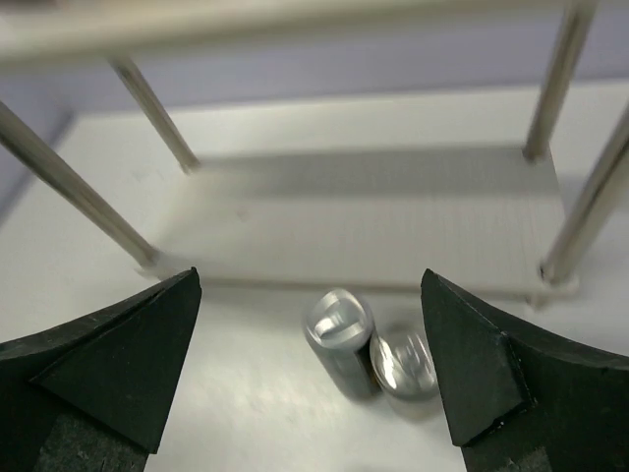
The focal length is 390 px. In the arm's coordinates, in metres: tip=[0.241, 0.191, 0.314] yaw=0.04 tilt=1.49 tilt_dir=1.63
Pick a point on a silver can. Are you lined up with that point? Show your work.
Silver can: pixel (339, 324)
Spot straight below the gripper: (391, 421)
Offset right in the image ≈ -0.022 m
Offset up in the image ≈ 0.049 m
Image right, in the arm's axes = (cos(yaw), sin(yaw)) = (cos(0.04), sin(0.04)) = (0.999, 0.040)
Image up, in the arm's axes = (-sin(yaw), cos(yaw)) = (-0.040, 0.999)
Move = offset right * image right + offset up * image up = -0.022 * (0.999, 0.040) + 0.049 * (-0.040, 0.999) = (-0.024, 0.048) m
Goal = tip + move = (0.241, 0.191) + (-0.024, 0.048) = (0.217, 0.239) m
Distance to move = sqrt((-0.024)^2 + 0.048^2) = 0.054 m
Lined up (within 0.02 m)? 0.054 >= 0.02, so no
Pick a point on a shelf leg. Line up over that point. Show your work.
Shelf leg: pixel (18, 138)
Spot straight below the gripper: (391, 421)
Offset right in the image ≈ -0.262 m
Offset up in the image ≈ 0.174 m
Image right, in the arm's axes = (cos(yaw), sin(yaw)) = (cos(0.04), sin(0.04)) = (0.999, 0.040)
Image up, in the arm's axes = (-sin(yaw), cos(yaw)) = (-0.040, 0.999)
Move = offset right * image right + offset up * image up = -0.262 * (0.999, 0.040) + 0.174 * (-0.040, 0.999) = (-0.269, 0.163) m
Goal = tip + move = (0.241, 0.191) + (-0.269, 0.163) = (-0.028, 0.354) m
Distance to move = sqrt((-0.269)^2 + 0.163^2) = 0.315 m
Lined up to begin with (within 0.02 m)? 0.315 >= 0.02, so no
